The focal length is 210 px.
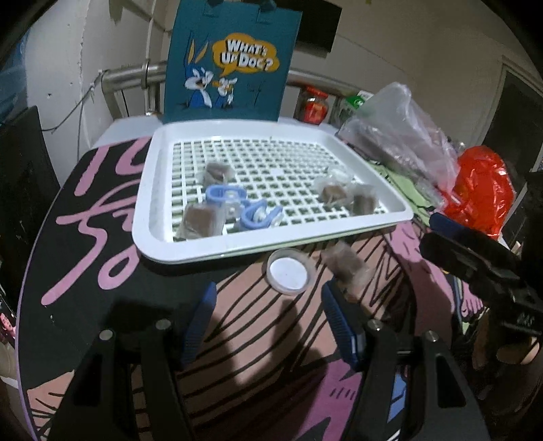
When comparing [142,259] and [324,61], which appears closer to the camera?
[142,259]

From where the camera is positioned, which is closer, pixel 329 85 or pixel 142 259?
pixel 142 259

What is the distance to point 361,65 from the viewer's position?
1358 mm

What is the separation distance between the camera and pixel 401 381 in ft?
0.373

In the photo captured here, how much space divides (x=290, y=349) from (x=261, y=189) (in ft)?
0.545

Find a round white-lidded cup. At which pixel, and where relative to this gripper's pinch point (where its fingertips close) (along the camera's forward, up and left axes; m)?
(288,271), offset (0.043, -0.001, -0.017)

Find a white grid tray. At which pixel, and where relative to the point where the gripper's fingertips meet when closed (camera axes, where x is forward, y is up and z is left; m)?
(210,252), offset (0.002, 0.020, 0.038)

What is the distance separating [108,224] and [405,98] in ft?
1.809

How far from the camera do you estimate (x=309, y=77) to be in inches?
18.64

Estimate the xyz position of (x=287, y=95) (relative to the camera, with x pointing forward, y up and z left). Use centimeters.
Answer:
(137.3, 103.6, -14.5)

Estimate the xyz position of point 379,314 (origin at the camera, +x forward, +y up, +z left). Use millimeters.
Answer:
(160, -79, -101)

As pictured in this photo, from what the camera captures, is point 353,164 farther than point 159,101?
No

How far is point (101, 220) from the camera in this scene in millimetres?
167

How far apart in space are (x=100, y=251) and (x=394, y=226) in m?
0.354

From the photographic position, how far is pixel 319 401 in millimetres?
104

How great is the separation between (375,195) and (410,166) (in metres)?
0.269

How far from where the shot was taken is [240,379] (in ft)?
0.359

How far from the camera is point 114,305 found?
0.120 m

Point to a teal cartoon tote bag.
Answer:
(230,60)

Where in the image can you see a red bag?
(482, 189)

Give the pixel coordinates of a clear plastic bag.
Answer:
(400, 135)

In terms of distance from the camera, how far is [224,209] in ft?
0.570
